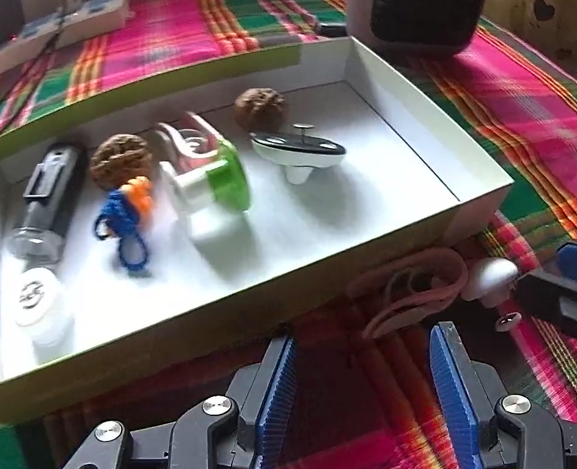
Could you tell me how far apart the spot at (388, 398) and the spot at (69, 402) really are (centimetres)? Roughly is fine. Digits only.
12
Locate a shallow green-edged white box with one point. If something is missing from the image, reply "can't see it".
(411, 93)
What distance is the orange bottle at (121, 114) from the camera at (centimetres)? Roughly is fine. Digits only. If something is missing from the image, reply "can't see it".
can't see it
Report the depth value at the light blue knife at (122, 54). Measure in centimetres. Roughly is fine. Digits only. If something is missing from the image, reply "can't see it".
can't see it
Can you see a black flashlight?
yes
